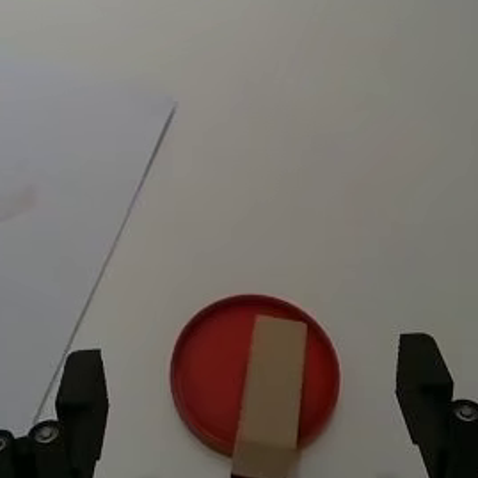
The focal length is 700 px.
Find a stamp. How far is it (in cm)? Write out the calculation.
Pixel: (269, 400)
Endpoints: (243, 395), (299, 405)
Span in the image = sqrt((299 - 243)**2 + (405 - 395)**2) = 57 px
Actual span ~ 1.8 cm
Distance = focal length * actual span / span in the image = 700 * 1.8 / 57 = 22.1 cm
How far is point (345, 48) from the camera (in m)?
0.385
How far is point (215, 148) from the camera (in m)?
0.339
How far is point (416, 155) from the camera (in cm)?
34.6
